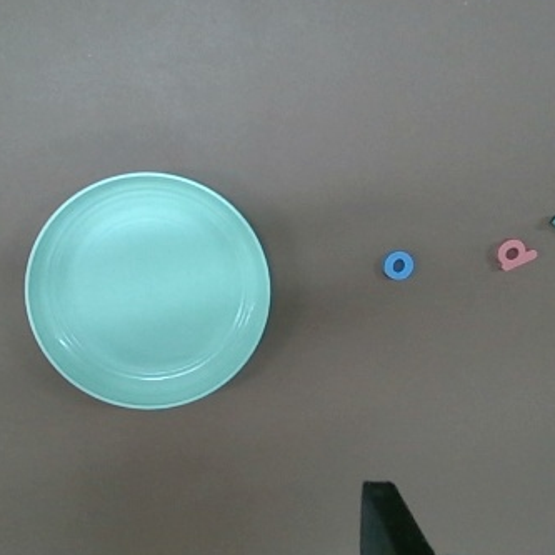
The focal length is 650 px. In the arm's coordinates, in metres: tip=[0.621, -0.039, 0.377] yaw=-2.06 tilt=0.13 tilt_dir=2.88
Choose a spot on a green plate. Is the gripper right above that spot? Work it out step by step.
Green plate: pixel (147, 270)
Spot straight below the gripper: (187, 229)
Offset right in the image ≈ -0.035 m
Offset up in the image ≈ -0.034 m
Image right, in the arm's axes = (cos(yaw), sin(yaw)) = (cos(-2.06), sin(-2.06)) = (-0.470, -0.883)
Image up, in the arm's axes = (-sin(yaw), cos(yaw)) = (0.883, -0.470)
Move = offset right × image right + offset up × image up = -0.035 × (-0.470, -0.883) + (-0.034) × (0.883, -0.470) = (-0.014, 0.047) m
Target = tip + move = (0.621, -0.039) + (-0.014, 0.047) = (0.607, 0.008) m
Length of the move = √((-0.014)² + 0.047²) = 0.049 m
Lined up (within 0.02 m)? 0.049 ≥ 0.02, so no
